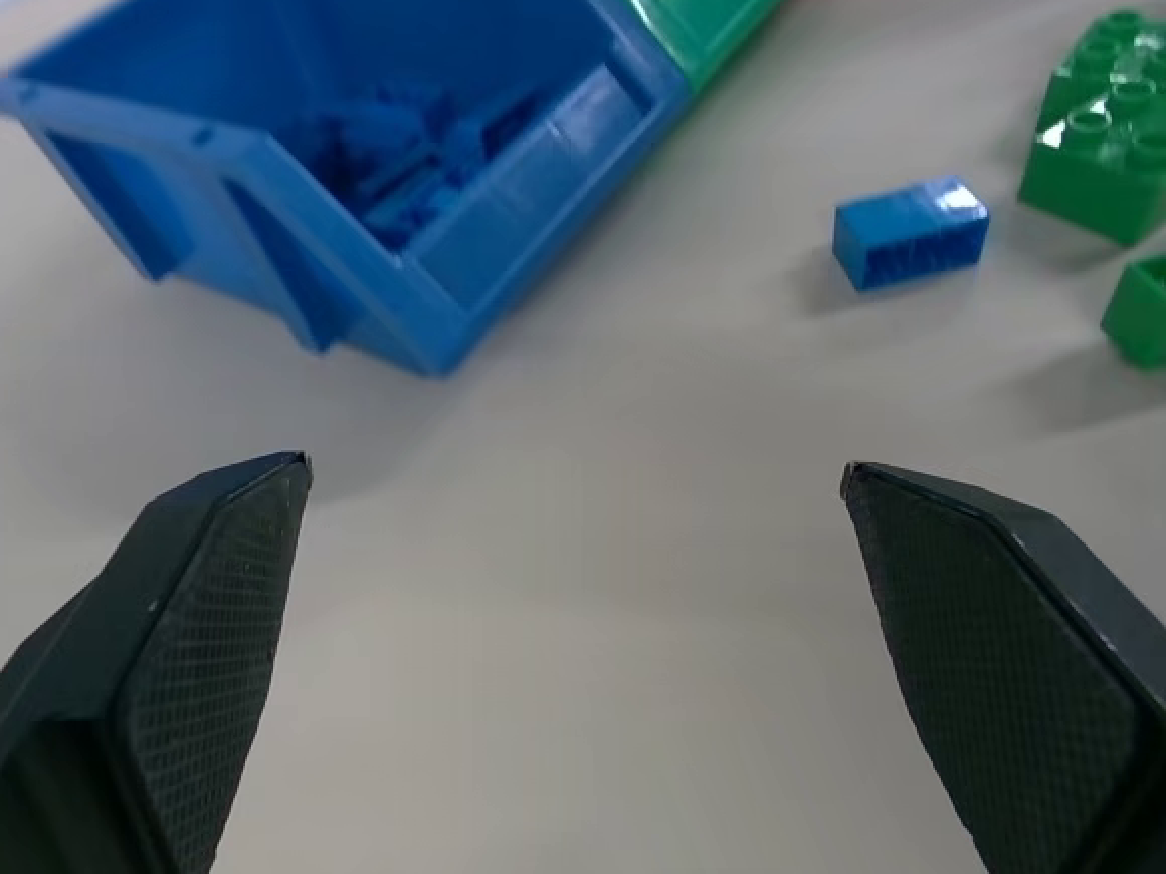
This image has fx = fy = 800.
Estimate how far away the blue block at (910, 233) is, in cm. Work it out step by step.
Actual size ~ 2.3 cm
Edges: (899, 190), (922, 276)
Size in pixels = sqrt((922 - 899)**2 + (276 - 190)**2) = 89 px
Distance from the camera = focal length * actual size / size in pixels = 800 * 2.3 / 89 = 20.7 cm
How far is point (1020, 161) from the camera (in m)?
0.228
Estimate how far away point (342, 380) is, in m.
0.237
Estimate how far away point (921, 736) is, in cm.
8.4
